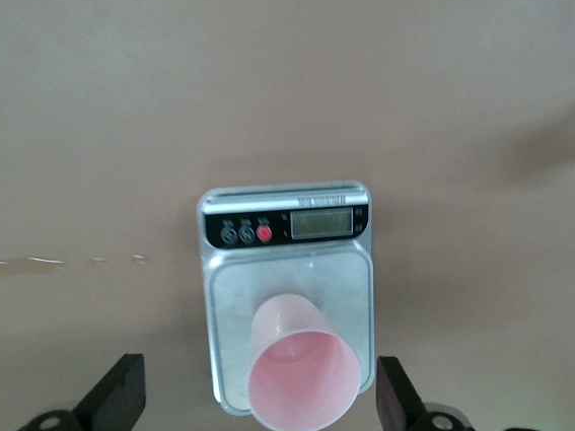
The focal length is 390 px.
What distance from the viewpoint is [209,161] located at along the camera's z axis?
32.8cm

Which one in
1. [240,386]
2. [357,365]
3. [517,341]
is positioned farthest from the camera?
[517,341]

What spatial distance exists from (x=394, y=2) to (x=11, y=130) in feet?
1.053

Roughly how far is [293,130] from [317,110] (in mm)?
27

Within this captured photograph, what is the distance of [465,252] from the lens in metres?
0.390

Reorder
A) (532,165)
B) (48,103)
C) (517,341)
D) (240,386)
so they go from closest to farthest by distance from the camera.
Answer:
(48,103) < (240,386) < (532,165) < (517,341)

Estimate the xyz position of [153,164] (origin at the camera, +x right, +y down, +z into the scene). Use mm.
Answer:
(-110, -41, 321)

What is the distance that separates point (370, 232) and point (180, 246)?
0.166 metres

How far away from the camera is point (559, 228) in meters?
0.403

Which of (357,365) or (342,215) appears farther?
(342,215)

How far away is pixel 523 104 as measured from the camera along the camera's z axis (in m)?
0.365

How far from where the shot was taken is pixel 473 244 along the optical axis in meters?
0.389

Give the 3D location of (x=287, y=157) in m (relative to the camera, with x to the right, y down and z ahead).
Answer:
(0.000, -0.050, 0.339)

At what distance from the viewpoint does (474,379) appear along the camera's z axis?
0.429 meters

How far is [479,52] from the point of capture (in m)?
0.346

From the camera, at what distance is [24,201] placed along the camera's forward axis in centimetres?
31.0

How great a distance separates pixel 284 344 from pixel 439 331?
7.06 inches

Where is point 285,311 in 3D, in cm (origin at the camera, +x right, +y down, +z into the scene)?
(-0.2, 7.2, 29.5)

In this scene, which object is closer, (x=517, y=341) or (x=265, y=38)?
(x=265, y=38)

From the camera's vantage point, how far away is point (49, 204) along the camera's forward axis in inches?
12.34

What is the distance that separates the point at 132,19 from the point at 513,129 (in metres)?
0.345

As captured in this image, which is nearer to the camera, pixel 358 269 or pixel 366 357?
pixel 358 269
